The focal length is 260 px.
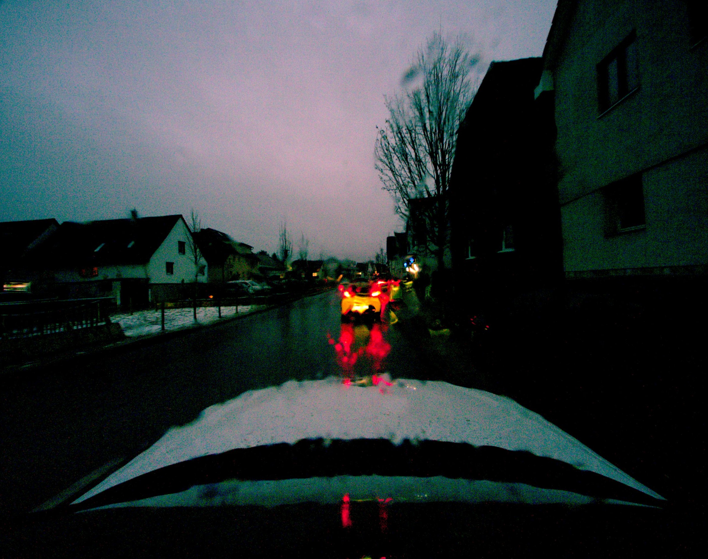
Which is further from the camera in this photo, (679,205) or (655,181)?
(655,181)

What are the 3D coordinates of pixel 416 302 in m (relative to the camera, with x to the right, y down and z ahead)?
(3.41, 1.42, 15.69)

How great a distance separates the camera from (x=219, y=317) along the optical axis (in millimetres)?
11252

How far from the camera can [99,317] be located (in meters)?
6.61

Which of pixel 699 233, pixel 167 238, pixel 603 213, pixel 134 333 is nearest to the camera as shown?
pixel 699 233

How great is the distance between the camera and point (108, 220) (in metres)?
30.6

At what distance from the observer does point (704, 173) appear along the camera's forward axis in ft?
14.3

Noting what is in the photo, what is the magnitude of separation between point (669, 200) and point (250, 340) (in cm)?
930

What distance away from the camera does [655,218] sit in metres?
5.14

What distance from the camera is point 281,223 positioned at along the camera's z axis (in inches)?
918

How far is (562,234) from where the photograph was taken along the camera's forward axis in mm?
7771

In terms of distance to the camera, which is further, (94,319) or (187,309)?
(187,309)

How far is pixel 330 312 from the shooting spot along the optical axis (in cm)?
1233

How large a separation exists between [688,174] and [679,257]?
1419 millimetres

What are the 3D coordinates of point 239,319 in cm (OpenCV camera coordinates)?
(-489, 167, 1089)

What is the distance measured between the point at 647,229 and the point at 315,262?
68.2 meters

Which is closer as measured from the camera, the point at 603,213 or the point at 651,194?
the point at 651,194

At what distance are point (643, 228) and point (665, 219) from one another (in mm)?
426

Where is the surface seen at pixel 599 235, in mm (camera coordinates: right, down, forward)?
(5887, -1023, 6478)

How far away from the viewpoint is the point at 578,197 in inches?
279

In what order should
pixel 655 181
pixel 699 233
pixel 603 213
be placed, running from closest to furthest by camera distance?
pixel 699 233 → pixel 655 181 → pixel 603 213

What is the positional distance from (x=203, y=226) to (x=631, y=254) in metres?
20.5

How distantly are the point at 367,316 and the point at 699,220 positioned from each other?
848 centimetres
